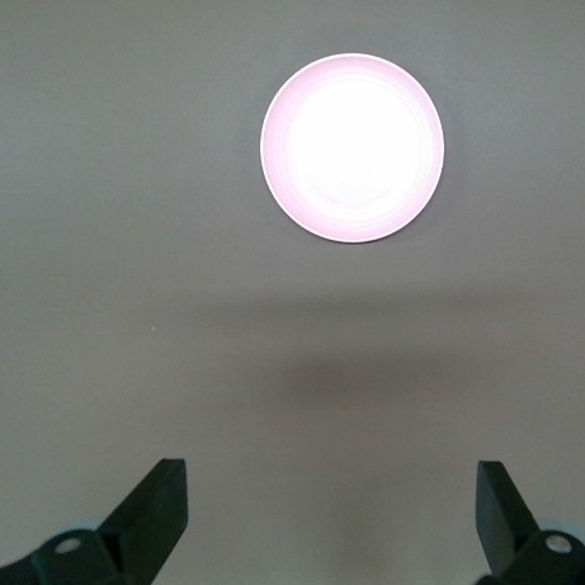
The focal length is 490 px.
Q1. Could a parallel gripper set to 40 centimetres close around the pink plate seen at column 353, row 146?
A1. Yes.

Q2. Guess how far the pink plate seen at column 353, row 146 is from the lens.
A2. Approximately 54.3 centimetres.

